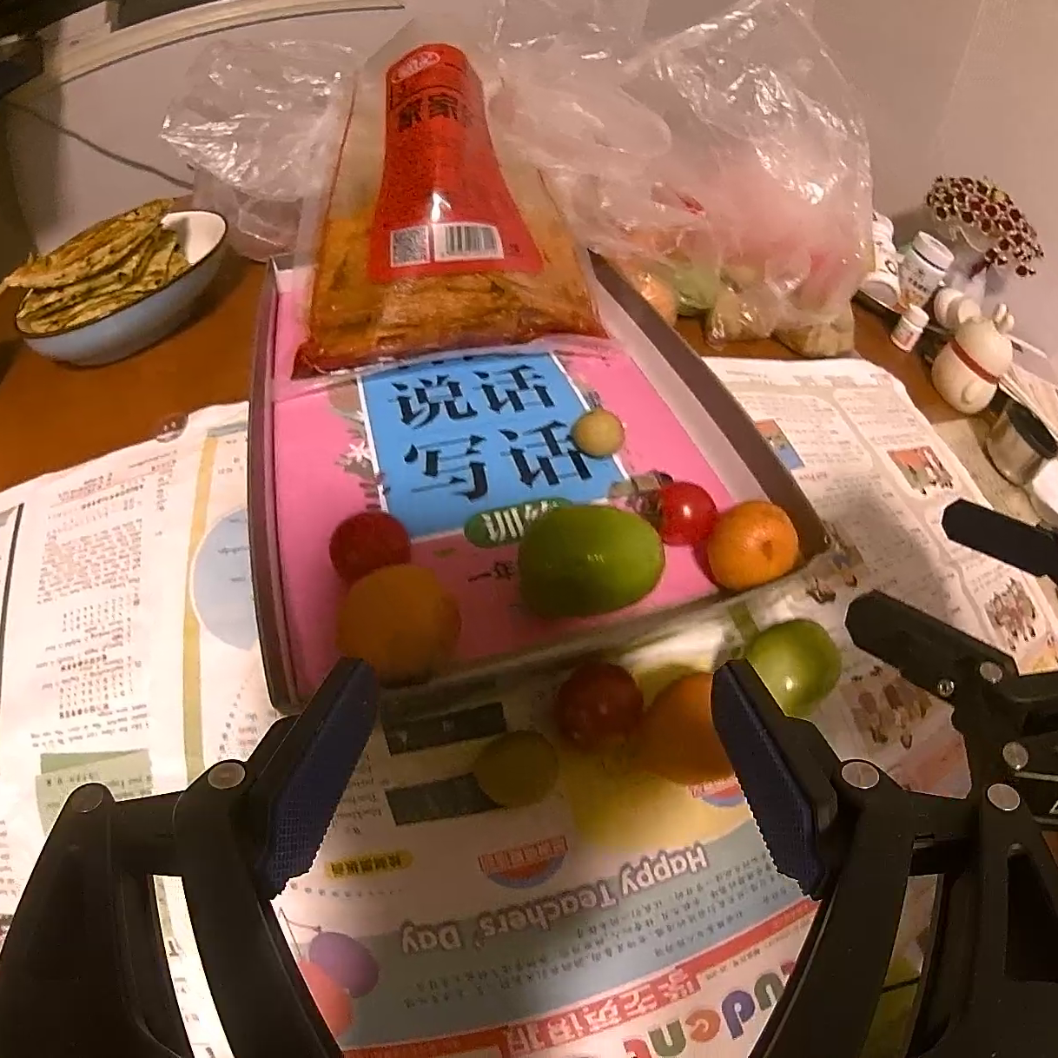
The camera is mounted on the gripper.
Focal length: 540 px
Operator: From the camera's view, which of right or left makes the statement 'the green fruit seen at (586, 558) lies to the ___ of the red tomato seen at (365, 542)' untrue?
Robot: left
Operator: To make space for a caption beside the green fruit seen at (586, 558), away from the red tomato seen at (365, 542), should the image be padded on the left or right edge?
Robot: right
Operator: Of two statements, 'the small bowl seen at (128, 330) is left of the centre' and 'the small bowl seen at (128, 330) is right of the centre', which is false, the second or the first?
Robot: the second
